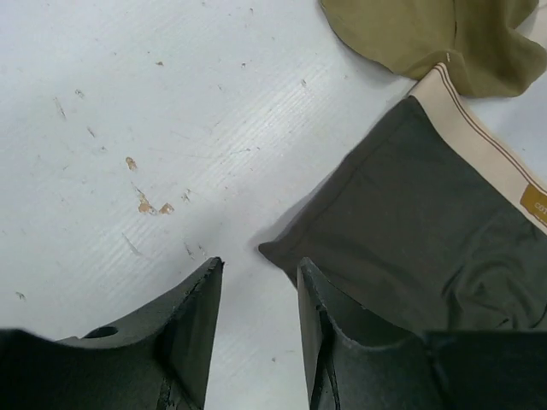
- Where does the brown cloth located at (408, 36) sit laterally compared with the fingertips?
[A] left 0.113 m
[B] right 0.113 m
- [B]
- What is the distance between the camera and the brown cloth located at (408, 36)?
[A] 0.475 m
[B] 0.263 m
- [B]
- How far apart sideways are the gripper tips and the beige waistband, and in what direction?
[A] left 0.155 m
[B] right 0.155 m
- [B]
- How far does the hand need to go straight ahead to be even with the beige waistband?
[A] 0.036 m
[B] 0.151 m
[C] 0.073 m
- [B]
